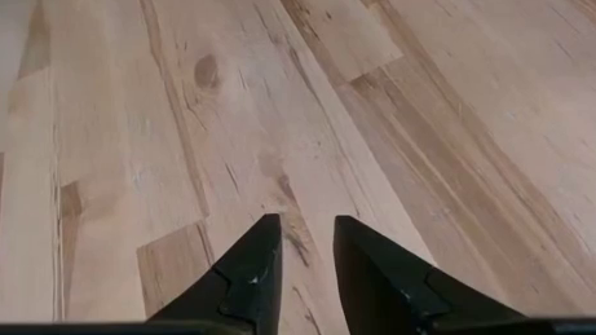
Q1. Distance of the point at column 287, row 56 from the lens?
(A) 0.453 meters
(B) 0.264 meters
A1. B

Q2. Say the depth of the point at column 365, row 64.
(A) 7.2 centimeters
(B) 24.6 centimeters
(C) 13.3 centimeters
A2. B

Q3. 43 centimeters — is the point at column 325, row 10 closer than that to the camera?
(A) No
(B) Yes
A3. B

